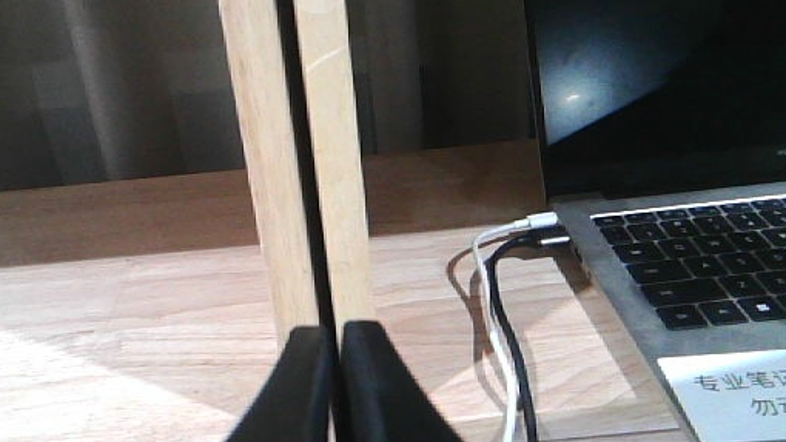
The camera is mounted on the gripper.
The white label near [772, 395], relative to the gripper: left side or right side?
Right, that's it.
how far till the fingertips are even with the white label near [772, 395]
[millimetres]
Approx. 157 millimetres.
